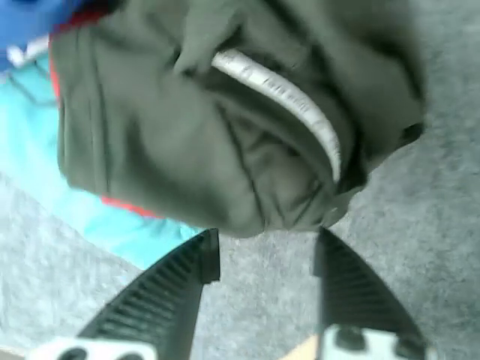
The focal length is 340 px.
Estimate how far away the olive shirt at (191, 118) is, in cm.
15.9
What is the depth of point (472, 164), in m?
0.217
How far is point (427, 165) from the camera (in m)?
0.221
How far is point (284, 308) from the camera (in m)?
0.249
